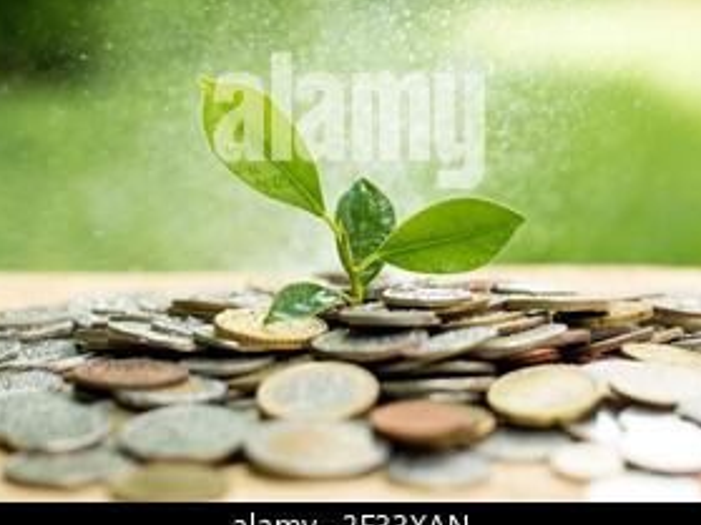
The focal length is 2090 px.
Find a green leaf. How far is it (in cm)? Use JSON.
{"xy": [451, 237], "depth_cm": 40.0}
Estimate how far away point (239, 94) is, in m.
0.398
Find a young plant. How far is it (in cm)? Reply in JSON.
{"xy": [355, 209], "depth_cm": 41.1}
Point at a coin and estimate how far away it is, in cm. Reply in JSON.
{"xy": [315, 448], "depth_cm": 35.5}
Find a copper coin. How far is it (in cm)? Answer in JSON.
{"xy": [430, 423], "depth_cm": 35.7}
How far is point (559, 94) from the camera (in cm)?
59.8
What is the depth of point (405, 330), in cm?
38.7
